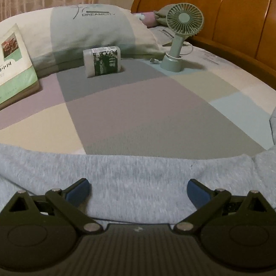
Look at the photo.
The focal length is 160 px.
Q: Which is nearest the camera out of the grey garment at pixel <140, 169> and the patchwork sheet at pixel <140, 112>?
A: The grey garment
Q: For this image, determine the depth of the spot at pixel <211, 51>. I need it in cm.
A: About 67.2cm
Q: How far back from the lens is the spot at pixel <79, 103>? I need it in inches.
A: About 10.2in
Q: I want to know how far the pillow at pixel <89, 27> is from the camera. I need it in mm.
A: About 359mm
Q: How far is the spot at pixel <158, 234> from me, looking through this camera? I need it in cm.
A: About 5.6cm
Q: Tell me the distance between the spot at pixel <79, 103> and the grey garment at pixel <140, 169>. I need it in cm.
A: About 17.2cm
